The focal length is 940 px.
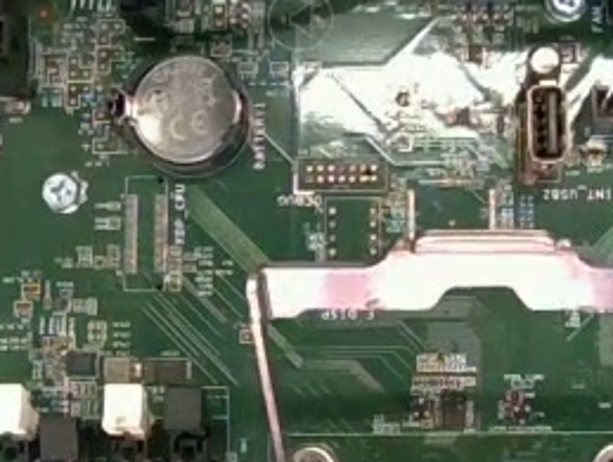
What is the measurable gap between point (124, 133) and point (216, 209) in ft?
0.073

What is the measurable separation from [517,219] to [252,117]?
53 mm

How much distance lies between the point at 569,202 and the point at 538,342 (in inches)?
1.05

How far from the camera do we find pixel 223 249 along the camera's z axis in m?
0.178

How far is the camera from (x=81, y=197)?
0.183 metres

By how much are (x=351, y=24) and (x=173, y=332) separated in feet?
0.219

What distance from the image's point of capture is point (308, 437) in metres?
0.171

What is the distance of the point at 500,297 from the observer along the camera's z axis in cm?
17.0

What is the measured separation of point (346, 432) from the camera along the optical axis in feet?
0.557

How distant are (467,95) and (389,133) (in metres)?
0.016

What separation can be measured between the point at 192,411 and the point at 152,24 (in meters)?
0.072

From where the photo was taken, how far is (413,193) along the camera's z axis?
17.5cm

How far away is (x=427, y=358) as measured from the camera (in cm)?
17.0

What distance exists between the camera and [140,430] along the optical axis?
0.159 metres

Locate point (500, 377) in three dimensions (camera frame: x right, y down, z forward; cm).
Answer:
(3.6, 2.7, 16.8)

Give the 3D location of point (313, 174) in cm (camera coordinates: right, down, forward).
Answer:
(0.2, -1.0, 17.8)

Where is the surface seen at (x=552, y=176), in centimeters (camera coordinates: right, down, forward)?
(4.5, -1.0, 17.0)

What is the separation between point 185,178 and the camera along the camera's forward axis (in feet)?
0.593
